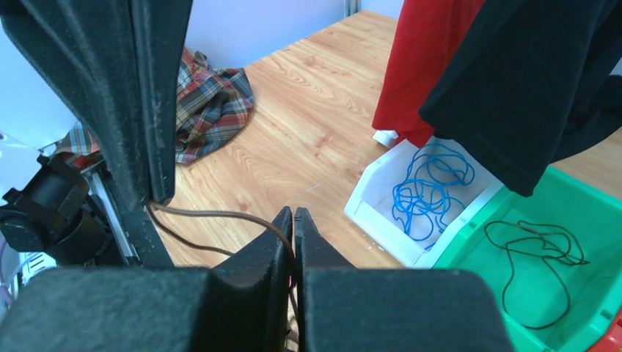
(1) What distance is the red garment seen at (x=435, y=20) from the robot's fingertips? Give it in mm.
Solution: About 224 millimetres.
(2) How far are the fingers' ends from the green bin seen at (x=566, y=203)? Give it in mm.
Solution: About 342 millimetres.
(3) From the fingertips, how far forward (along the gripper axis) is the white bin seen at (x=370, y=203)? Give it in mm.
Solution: About 151 millimetres.
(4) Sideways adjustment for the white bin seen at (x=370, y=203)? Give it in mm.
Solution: Right 84 millimetres.
